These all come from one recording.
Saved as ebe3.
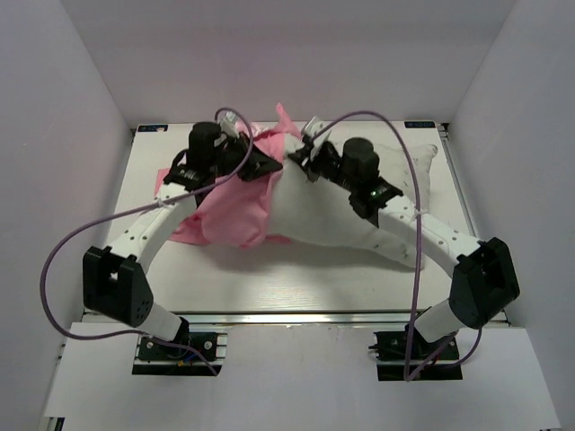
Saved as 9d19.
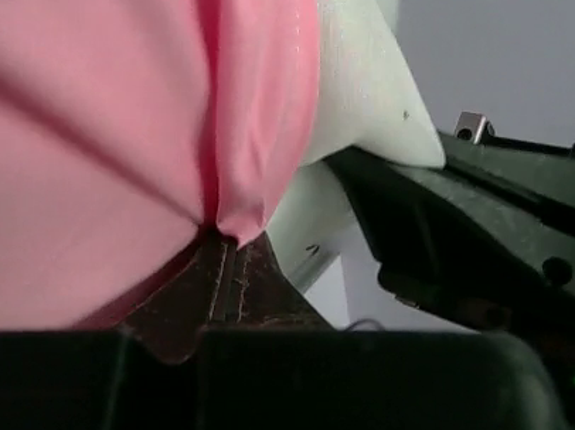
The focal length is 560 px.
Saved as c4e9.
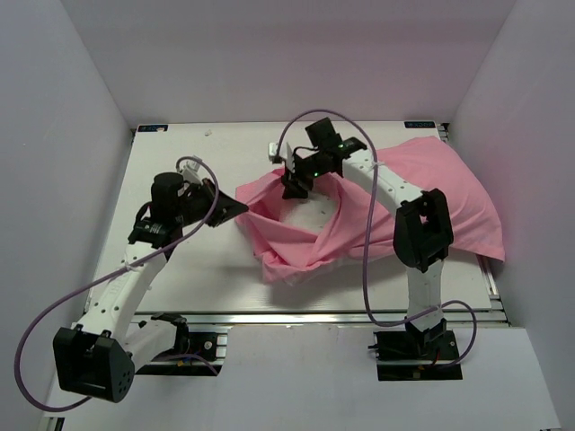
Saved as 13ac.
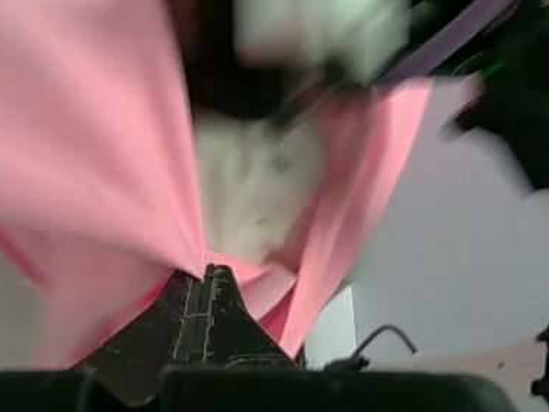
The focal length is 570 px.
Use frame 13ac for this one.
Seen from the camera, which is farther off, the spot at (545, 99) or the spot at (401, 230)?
The spot at (401, 230)

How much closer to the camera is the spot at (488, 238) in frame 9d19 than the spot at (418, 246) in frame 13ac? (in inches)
27.2 inches

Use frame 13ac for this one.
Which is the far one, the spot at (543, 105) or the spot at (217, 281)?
The spot at (543, 105)

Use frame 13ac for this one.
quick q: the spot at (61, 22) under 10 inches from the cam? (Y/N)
Y

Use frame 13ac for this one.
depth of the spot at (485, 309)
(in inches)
Roughly 32.6 inches

